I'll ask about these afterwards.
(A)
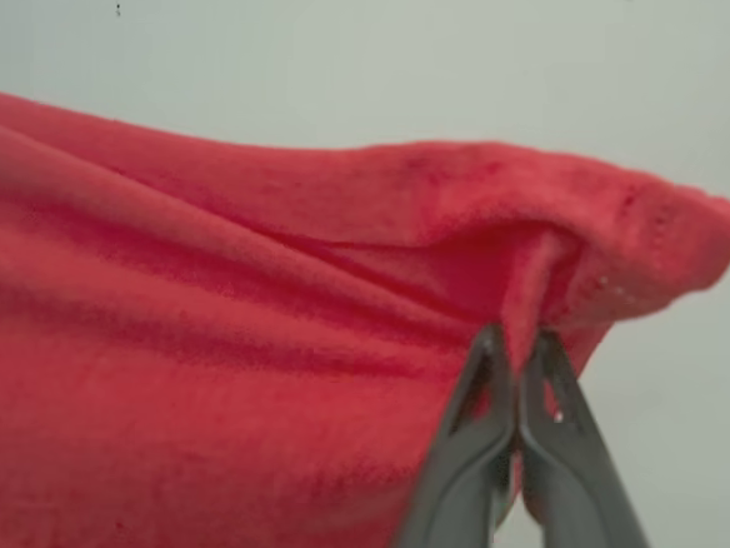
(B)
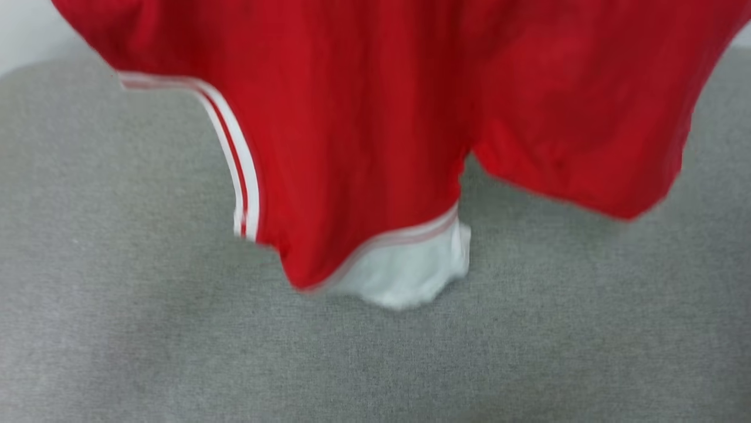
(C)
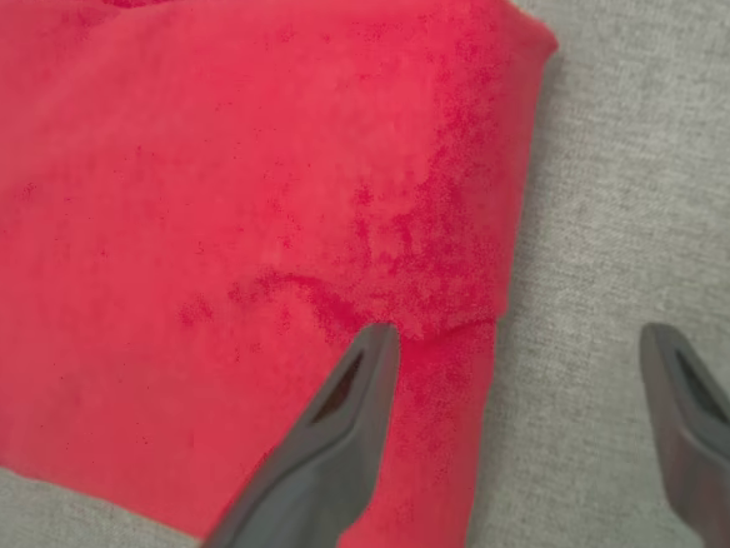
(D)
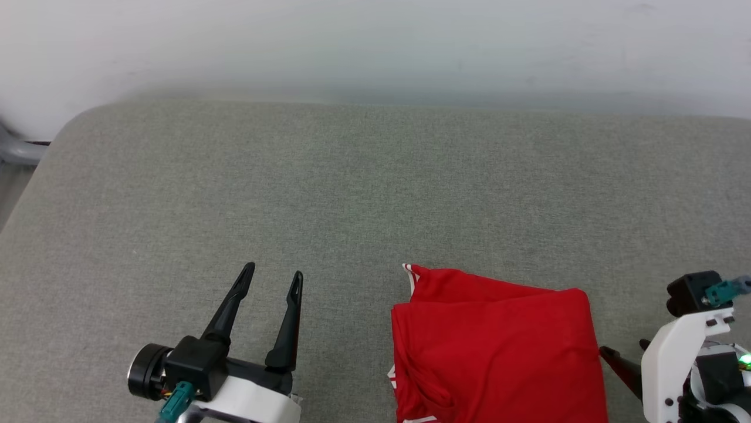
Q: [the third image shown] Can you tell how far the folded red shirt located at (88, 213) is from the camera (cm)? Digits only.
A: 15.6
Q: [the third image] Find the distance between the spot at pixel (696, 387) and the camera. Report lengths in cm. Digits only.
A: 8.2
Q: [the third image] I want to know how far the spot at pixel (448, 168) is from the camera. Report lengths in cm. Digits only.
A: 12.6
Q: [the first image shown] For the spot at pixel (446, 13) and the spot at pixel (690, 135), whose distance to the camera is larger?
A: spot at pixel (446, 13)
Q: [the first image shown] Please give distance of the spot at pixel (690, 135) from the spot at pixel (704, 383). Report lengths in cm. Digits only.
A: 20.3
